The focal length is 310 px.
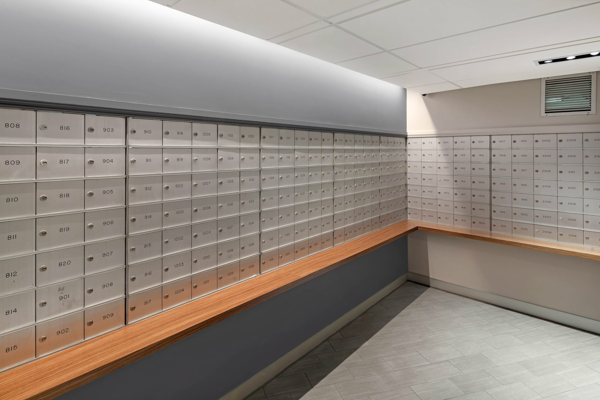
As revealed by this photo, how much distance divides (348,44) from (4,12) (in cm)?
165

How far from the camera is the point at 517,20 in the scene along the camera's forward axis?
1632mm

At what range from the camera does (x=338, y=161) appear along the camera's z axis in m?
2.67

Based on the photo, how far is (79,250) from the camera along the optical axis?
50.9 inches

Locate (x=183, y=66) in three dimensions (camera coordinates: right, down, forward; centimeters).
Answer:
(-59, -68, 160)

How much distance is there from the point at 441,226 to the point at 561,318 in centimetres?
132

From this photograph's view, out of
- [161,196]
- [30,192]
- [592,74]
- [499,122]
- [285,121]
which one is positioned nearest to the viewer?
[30,192]

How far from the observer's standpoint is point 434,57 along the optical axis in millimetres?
2236

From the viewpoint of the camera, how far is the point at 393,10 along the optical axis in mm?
1521

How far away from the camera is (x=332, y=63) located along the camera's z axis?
8.32 feet

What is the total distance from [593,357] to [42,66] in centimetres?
389

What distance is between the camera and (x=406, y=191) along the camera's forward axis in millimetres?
3801

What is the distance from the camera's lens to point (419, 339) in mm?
2666

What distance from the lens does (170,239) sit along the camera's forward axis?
1.59 m

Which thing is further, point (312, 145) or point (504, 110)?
point (504, 110)

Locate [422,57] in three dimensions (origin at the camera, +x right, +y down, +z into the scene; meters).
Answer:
(0.88, -1.02, 2.24)

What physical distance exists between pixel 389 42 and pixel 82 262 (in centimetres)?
203

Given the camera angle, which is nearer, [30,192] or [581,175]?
[30,192]

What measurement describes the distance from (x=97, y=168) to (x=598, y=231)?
3732 millimetres

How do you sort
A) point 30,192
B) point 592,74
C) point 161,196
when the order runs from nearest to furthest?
point 30,192 → point 161,196 → point 592,74

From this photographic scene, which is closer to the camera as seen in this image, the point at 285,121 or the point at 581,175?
the point at 285,121

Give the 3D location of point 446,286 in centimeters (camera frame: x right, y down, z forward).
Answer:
(170, 101, 364)

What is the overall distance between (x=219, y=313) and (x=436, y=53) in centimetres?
214
